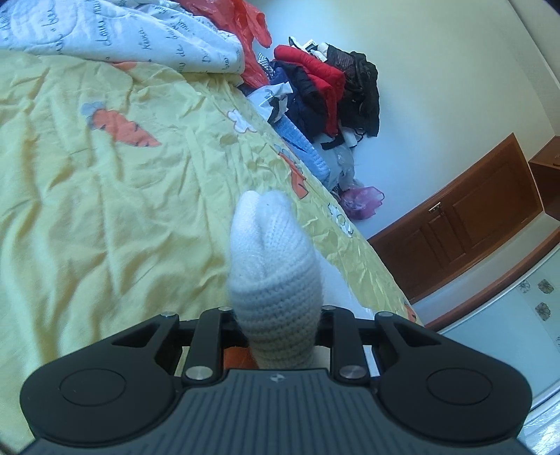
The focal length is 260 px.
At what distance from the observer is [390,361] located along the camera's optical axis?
6.7 centimetres

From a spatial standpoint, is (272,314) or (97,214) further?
(97,214)

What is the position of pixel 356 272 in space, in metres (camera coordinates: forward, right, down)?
(0.493, 0.157, 0.077)

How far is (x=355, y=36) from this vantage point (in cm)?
170.9

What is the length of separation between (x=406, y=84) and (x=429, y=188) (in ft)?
3.06

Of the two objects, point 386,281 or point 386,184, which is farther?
point 386,184

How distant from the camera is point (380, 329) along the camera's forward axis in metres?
0.08

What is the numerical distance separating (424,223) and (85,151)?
2.46m

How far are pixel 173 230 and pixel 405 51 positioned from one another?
2.41 m

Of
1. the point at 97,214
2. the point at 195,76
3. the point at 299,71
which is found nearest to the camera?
the point at 97,214

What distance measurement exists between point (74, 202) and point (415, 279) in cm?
270.1

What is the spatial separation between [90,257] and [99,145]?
0.350ft

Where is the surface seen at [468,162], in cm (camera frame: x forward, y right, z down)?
(179.9, 169.9, -62.8)

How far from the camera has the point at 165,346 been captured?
73mm

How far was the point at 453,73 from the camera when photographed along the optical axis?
154.3cm

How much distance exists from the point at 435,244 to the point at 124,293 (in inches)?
100.62

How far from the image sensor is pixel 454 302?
6.645 ft

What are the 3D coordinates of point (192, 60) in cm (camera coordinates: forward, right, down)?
(34.1, -13.5, -28.1)

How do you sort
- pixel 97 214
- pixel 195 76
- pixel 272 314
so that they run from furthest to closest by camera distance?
pixel 195 76 → pixel 97 214 → pixel 272 314

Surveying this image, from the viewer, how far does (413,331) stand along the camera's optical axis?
0.251 feet

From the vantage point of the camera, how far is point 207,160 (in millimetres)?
290

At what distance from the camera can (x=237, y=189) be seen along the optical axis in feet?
1.01

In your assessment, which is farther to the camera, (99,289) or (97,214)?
(97,214)
